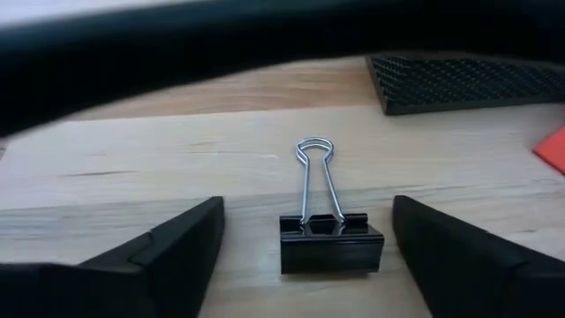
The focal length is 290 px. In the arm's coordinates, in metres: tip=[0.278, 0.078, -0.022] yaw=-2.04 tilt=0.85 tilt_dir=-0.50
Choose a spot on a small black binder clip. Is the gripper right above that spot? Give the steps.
Small black binder clip: at (332, 244)
Spot straight below the gripper: (311, 212)
Error right in the picture ≈ 0.004 m
Error up in the picture ≈ -0.016 m
Picture right, in the arm's axes = (cos(yaw), sin(yaw)) = (cos(-2.04), sin(-2.04)) = (-0.452, -0.892)
Picture up, in the arm's axes = (-sin(yaw), cos(yaw)) = (0.892, -0.452)
Move = error right × picture right + error up × picture up = 0.004 × (-0.452, -0.892) + (-0.016) × (0.892, -0.452) = (-0.016, 0.004) m
Goal = tip + move = (0.278, 0.078) + (-0.016, 0.004) = (0.262, 0.082) m
Distance to move = √((-0.016)² + 0.004²) = 0.016 m
Lined up (within 0.02 m)? 0.016 < 0.02, so yes
